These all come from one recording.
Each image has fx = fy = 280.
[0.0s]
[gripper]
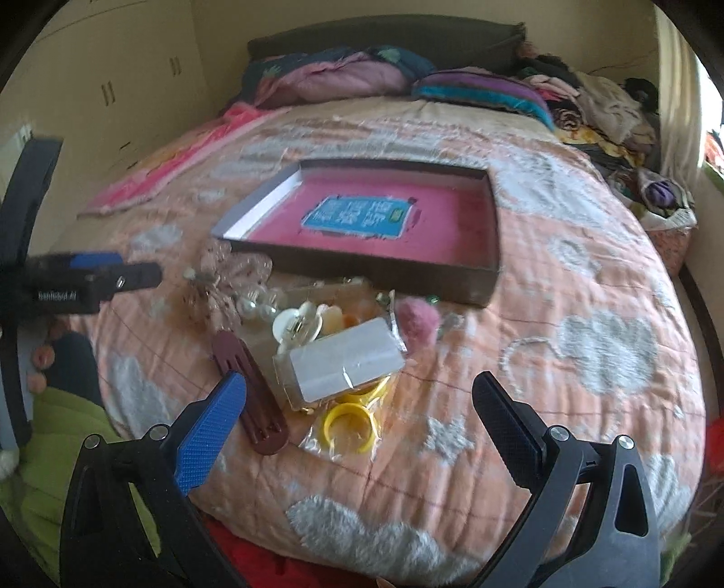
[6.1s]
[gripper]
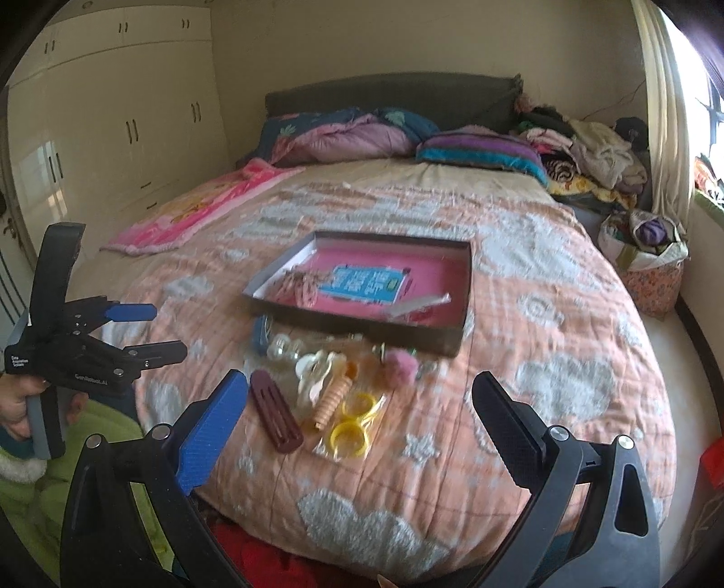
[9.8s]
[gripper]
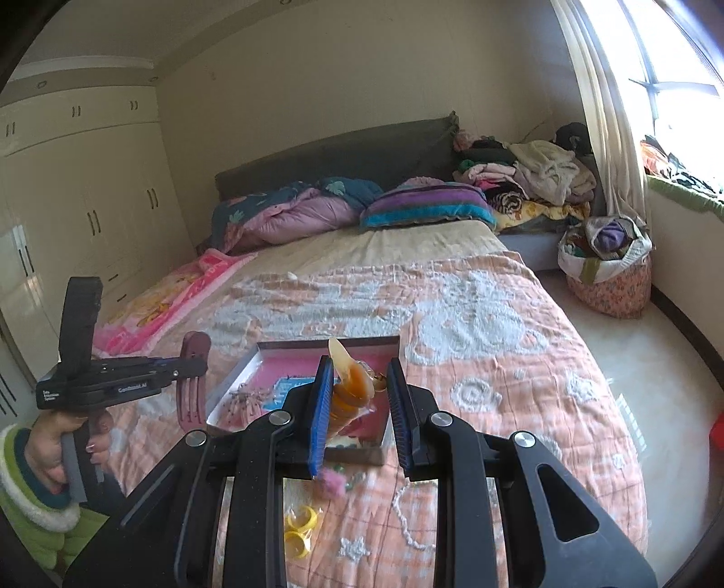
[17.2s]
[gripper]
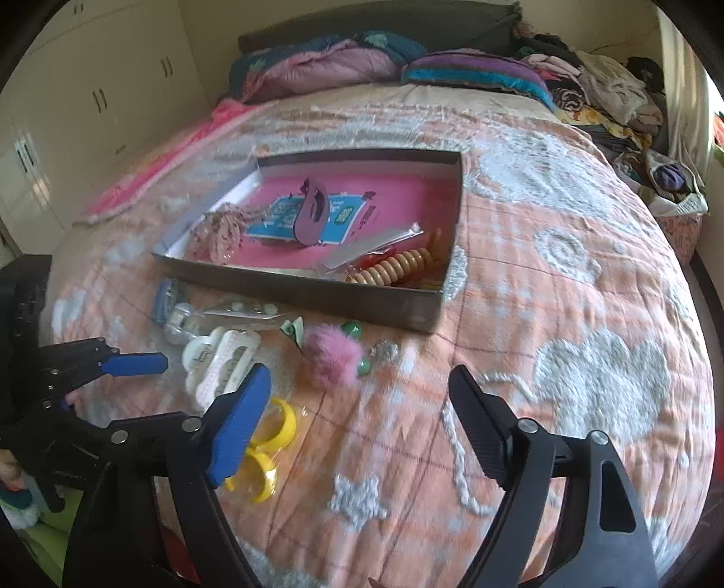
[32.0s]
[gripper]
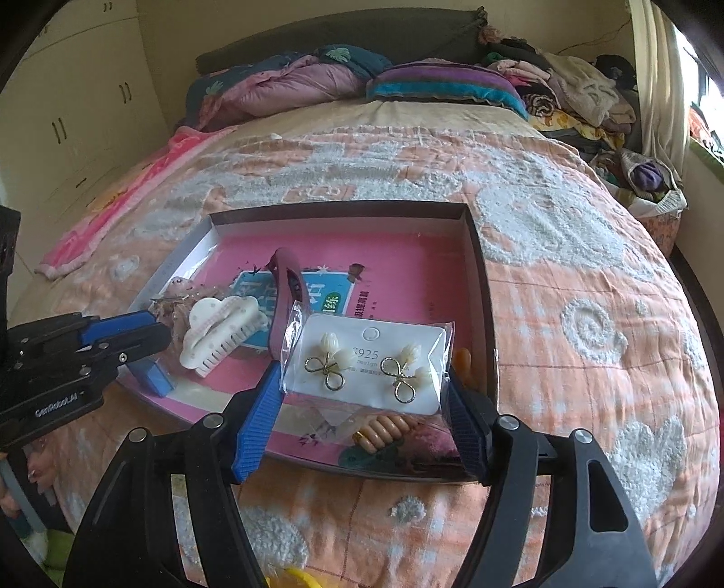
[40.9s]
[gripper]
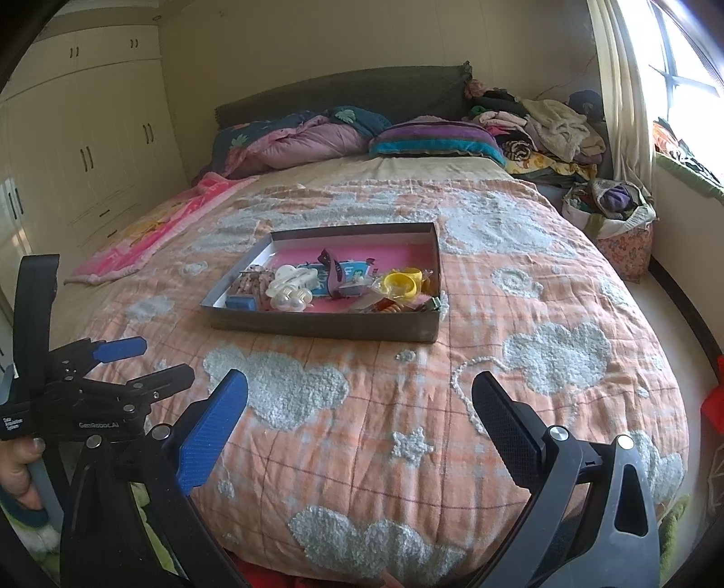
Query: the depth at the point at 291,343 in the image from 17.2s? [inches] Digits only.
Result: 7.8
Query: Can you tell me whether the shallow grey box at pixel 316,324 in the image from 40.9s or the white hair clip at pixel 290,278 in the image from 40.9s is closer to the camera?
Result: shallow grey box
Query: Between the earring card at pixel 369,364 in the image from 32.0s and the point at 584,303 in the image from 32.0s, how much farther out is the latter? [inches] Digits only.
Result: 3.2
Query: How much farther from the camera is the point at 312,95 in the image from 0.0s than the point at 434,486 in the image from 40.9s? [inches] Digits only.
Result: 36.6
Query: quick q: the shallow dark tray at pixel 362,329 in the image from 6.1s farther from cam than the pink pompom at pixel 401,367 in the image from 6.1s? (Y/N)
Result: Y
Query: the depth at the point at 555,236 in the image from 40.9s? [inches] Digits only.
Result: 16.9
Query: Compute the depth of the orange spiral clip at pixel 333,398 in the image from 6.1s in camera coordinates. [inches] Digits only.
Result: 10.3
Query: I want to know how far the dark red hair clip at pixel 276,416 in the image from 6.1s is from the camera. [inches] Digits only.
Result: 10.2
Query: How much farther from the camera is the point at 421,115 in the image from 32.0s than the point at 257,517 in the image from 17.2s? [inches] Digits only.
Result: 21.4
